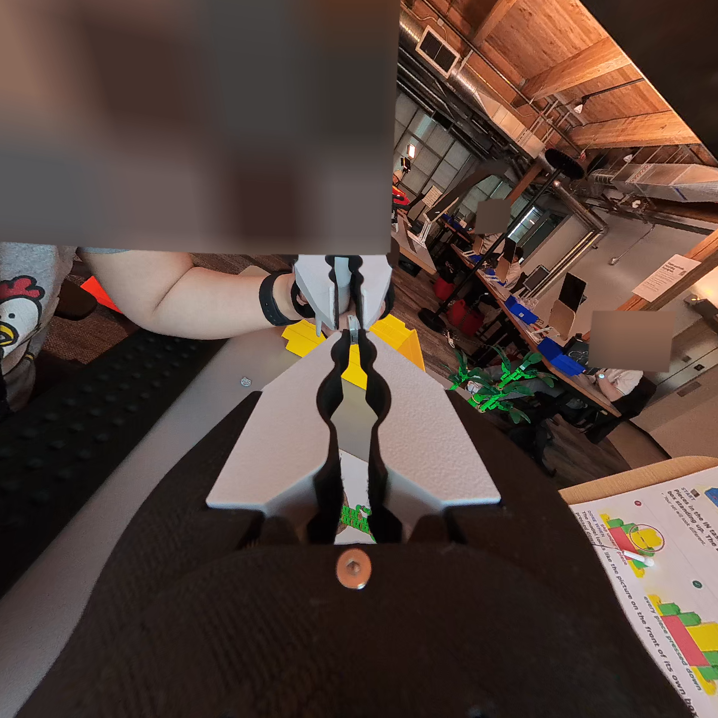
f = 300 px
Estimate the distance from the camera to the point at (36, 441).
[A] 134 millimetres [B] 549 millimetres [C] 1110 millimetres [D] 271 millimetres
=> D
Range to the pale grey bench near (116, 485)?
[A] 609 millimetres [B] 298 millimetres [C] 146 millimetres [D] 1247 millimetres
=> B
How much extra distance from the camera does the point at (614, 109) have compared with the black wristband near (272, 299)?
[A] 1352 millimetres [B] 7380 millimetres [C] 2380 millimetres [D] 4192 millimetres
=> D
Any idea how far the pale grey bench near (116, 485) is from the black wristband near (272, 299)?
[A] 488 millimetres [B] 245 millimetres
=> B
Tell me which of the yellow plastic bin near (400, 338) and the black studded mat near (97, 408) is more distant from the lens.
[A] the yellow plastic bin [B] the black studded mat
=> A
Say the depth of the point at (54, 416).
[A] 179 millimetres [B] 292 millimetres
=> B
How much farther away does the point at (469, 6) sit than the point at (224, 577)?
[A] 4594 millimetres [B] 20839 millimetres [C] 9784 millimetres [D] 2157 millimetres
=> A
